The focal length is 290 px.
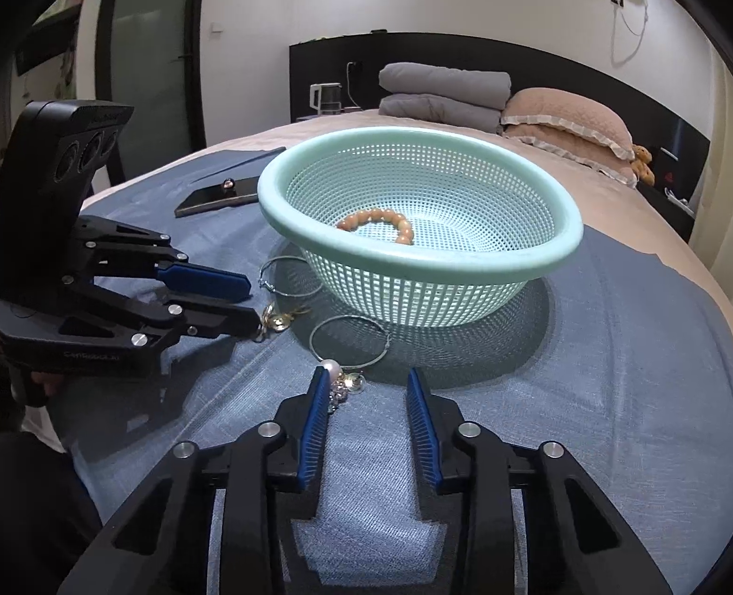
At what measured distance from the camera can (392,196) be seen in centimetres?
25.7

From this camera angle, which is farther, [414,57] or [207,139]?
[207,139]

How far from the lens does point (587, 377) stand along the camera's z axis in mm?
129

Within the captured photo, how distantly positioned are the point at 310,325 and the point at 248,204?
7.72 inches

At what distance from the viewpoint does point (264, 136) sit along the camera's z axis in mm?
716

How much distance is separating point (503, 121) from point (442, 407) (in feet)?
4.447

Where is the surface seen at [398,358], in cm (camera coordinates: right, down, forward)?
(1.6, 3.1, 14.4)

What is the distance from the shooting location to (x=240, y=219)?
0.842ft

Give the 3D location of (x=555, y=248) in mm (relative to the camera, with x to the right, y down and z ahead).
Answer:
(83, -22, 105)

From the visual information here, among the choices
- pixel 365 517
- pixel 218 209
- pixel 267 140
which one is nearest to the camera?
pixel 365 517

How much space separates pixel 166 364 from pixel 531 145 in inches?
52.96

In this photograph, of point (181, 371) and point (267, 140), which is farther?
point (267, 140)

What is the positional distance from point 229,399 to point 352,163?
8.08 inches

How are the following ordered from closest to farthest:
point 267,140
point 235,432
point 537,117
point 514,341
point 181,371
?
point 235,432
point 181,371
point 514,341
point 267,140
point 537,117

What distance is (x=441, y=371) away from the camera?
0.138m

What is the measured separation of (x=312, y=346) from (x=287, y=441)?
7.5 centimetres

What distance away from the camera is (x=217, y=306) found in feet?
0.425

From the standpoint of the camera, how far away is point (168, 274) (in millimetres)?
140

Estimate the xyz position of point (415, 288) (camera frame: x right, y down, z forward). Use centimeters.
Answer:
(2.1, -0.4, 12.0)

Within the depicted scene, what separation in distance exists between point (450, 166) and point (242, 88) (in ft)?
6.546

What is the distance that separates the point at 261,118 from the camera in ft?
5.600

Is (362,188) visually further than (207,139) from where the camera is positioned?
No

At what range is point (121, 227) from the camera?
5.40 inches
